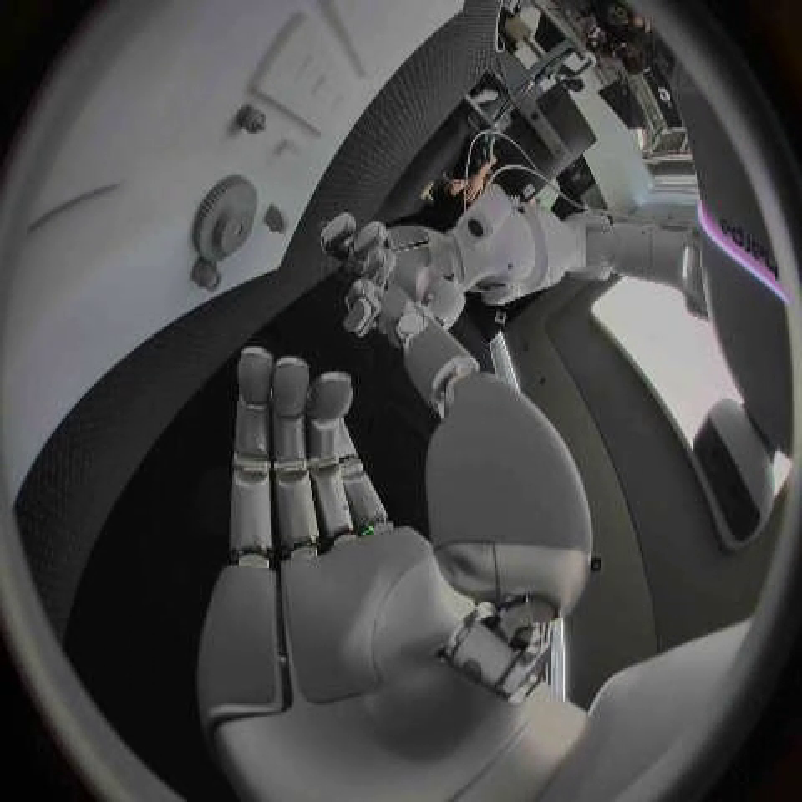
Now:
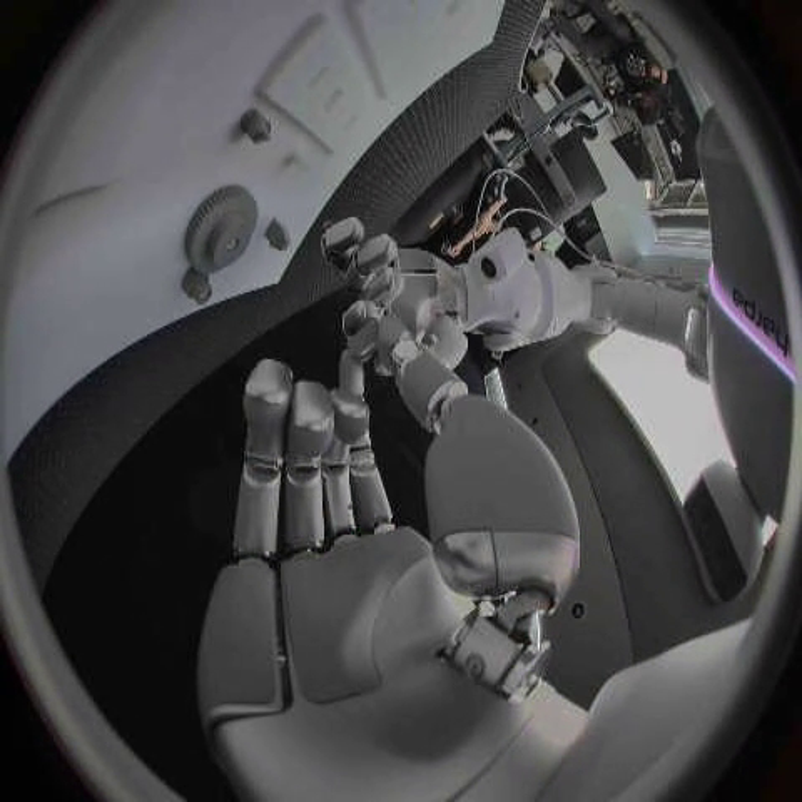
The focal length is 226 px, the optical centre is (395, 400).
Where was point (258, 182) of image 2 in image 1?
[256, 171]
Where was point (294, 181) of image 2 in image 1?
[288, 165]
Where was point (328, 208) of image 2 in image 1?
[321, 186]
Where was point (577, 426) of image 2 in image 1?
[584, 382]
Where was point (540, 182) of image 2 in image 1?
[528, 139]
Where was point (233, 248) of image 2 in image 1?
[238, 233]
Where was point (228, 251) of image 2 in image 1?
[233, 237]
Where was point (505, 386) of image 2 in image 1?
[510, 348]
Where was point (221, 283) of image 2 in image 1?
[228, 270]
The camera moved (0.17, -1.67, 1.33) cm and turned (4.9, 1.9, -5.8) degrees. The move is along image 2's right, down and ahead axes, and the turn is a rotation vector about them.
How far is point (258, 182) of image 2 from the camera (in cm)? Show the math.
In image 1: (256, 171)
Lens distortion: too large to triangulate
Depth ~ 12.2 cm
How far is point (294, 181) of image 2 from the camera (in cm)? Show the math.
In image 1: (288, 165)
Lens distortion: too large to triangulate
Depth ~ 15.5 cm
